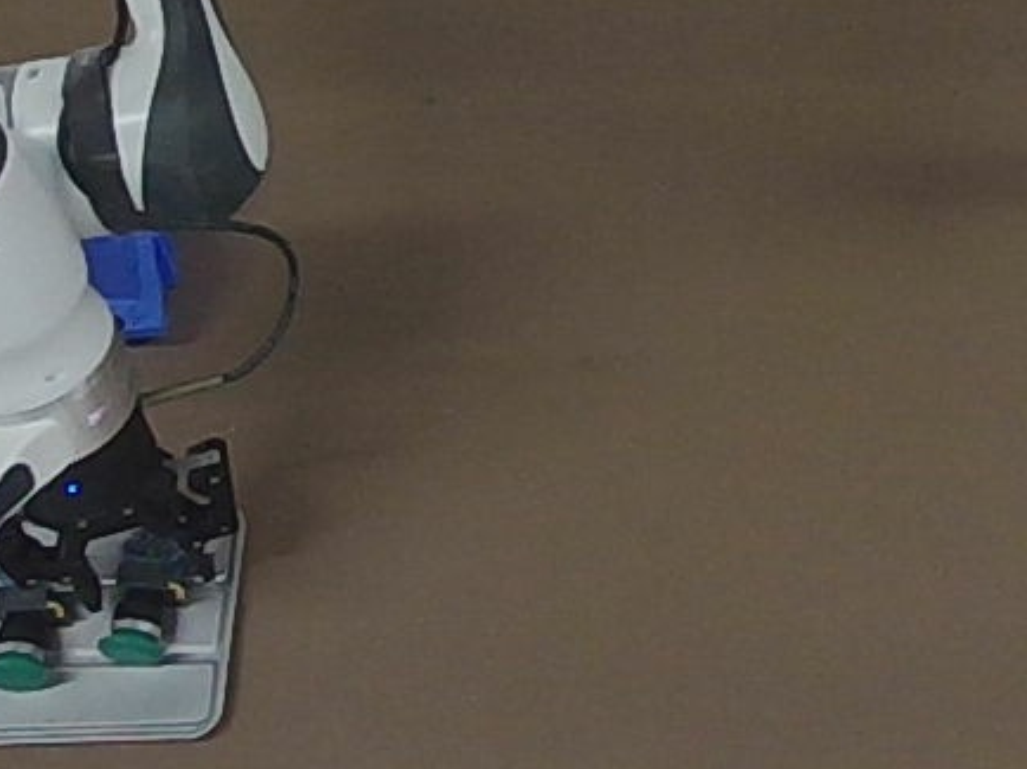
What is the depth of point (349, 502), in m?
0.933
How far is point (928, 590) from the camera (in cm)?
90.8
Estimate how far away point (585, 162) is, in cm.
109.8
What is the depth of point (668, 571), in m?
0.911
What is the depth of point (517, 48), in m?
1.164
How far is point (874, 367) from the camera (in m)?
0.998
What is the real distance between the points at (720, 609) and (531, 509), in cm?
13.5
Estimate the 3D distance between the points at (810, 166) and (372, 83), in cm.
34.5
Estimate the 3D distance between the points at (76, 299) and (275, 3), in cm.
53.1
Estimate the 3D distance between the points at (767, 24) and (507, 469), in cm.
43.8
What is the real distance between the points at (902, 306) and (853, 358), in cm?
5.8
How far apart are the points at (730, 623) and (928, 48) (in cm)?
50.5
